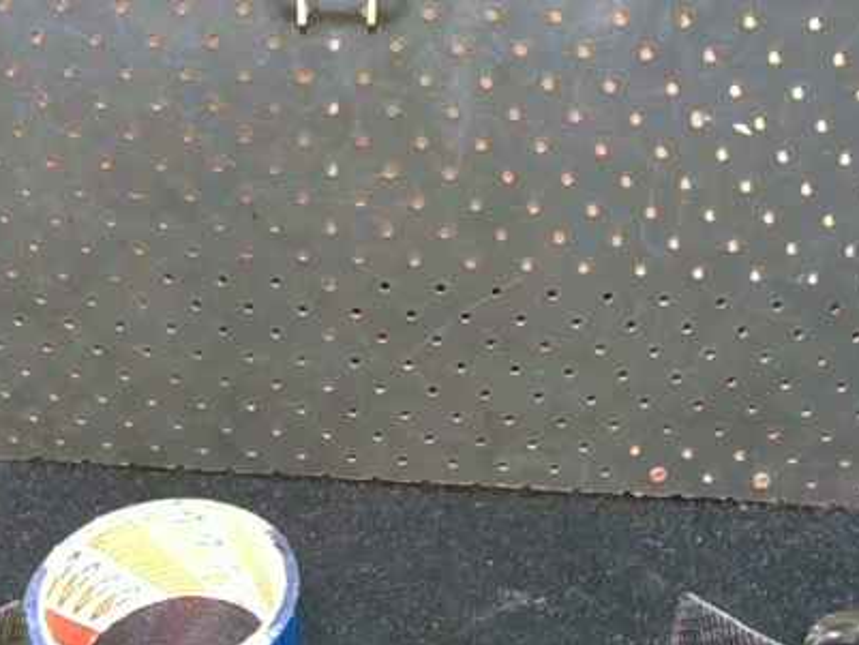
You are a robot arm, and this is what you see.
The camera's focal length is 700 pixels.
Input: Assuming the gripper stays put, which way should the tape roll at pixel <163, 592> be moved to align with it? Answer left or right.
Output: right
Input: Left or right: which way does the pegboard at pixel <538, 245> travel to reach the tape roll at pixel <163, 592> in this shot?
Output: left
Input: In the displayed image, does the pegboard at pixel <538, 245> lie down or up relative to the tape roll at pixel <163, 592>?
Output: up
